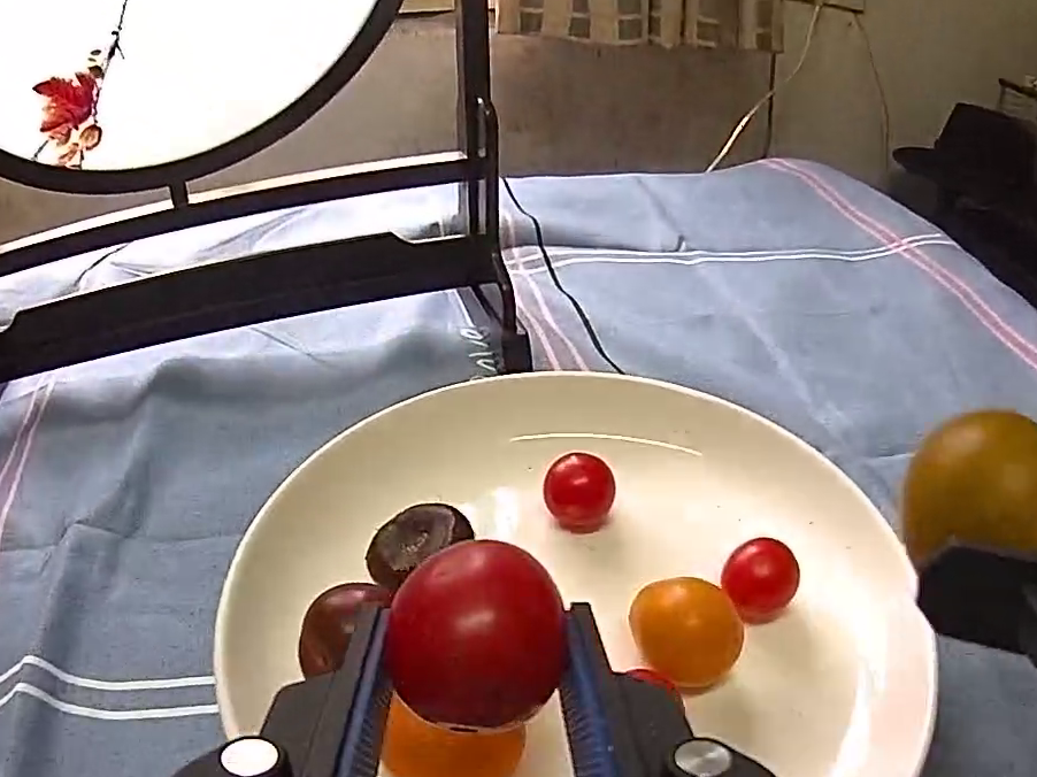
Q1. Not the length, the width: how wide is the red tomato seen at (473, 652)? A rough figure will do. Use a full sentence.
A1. The red tomato seen at (473, 652) is approximately 3 centimeters in width.

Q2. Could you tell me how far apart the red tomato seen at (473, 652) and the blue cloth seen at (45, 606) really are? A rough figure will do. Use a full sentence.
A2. The blue cloth seen at (45, 606) lies at a distance from the red tomato seen at (473, 652) of about 23 centimeters.

